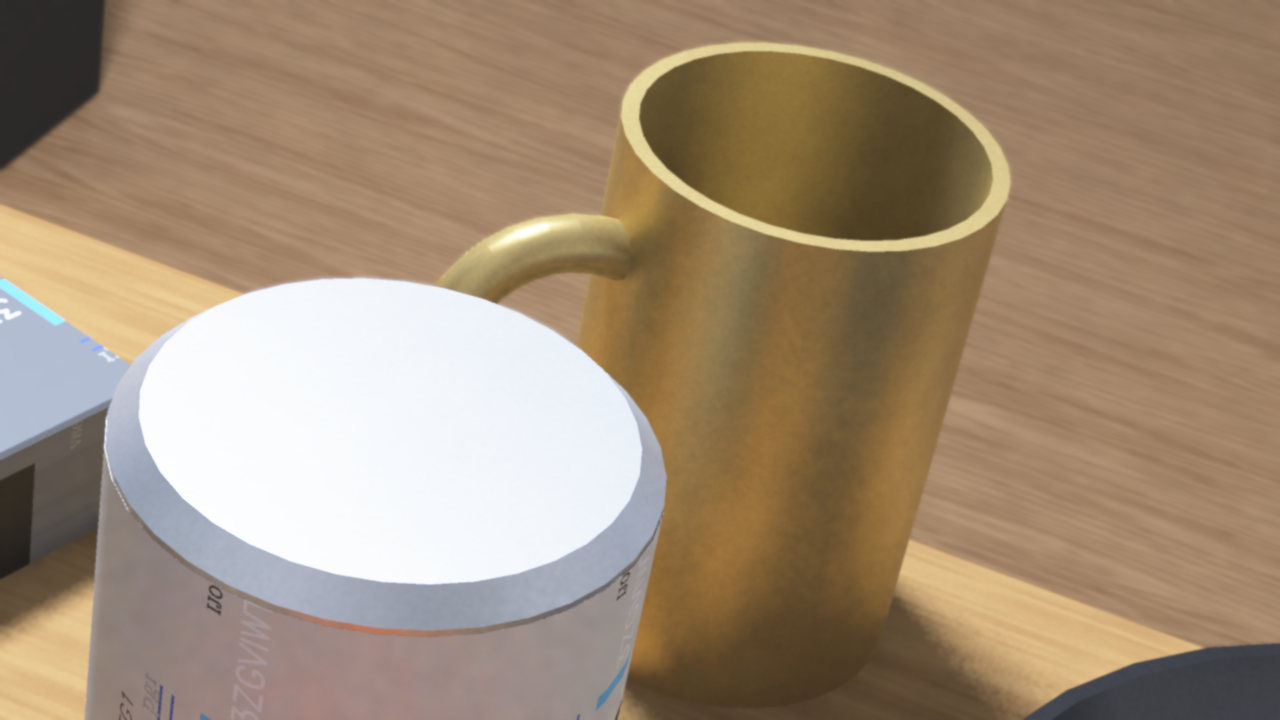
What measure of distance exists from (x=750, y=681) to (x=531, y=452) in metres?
0.14

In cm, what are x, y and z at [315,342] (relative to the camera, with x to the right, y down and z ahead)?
(-4.4, -0.2, 37.4)

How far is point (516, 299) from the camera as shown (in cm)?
210.8

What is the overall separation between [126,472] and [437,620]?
1.79 inches

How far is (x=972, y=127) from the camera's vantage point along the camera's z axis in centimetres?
47.9

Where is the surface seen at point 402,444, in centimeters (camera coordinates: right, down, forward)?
(-3.1, 1.1, 35.8)

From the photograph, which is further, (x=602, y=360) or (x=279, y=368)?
(x=602, y=360)

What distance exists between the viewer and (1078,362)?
216.9 centimetres

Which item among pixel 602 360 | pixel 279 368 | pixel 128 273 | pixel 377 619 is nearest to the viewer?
pixel 377 619

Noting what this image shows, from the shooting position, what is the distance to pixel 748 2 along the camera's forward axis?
2.58 metres

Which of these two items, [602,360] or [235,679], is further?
[602,360]

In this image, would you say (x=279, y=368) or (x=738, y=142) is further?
(x=738, y=142)

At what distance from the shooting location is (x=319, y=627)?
0.34 m

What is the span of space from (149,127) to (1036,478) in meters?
0.76

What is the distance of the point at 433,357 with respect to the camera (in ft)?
1.23

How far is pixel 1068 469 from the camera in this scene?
2048mm

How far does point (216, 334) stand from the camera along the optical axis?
371 millimetres

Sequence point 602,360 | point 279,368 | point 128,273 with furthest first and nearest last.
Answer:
point 128,273, point 602,360, point 279,368

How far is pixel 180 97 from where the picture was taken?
2268 millimetres

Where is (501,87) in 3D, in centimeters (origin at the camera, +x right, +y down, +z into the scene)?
(-11.9, -23.4, 237.1)

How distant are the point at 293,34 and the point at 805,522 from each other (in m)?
1.97

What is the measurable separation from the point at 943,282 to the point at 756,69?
6.2 cm

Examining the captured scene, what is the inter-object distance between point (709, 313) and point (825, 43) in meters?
2.11
